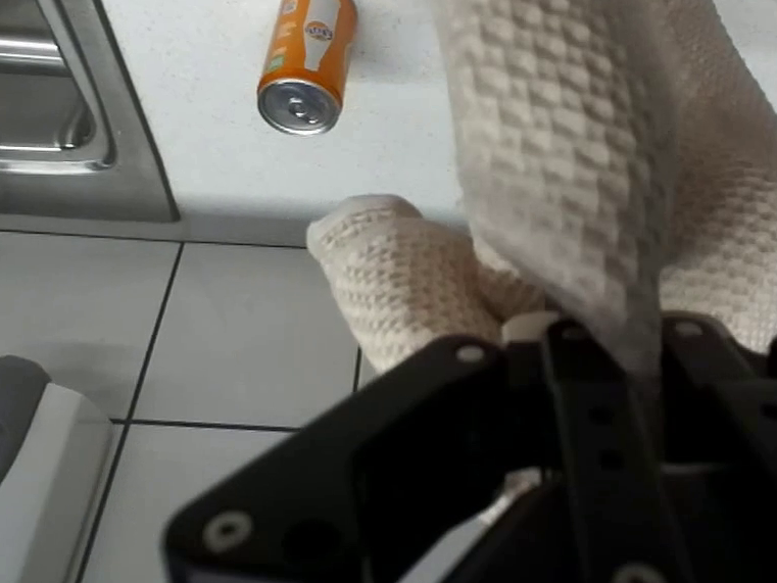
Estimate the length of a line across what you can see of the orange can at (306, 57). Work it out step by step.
True size ≈ 5.3 cm
Edge pixels: (268, 50), (347, 65)
Apparent size = √((347 − 268)² + (65 − 50)²) = 80 px
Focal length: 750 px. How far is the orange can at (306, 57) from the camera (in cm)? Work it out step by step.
Depth = focal length × true size / apparent size = 750 × 5.3 / 80 = 49.7 cm
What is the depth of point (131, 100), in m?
0.643
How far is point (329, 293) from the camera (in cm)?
79.8
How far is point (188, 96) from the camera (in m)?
0.644
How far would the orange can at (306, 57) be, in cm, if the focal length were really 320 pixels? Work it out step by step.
Depth = focal length × true size / apparent size = 320 × 5.3 / 80 = 21.2 cm
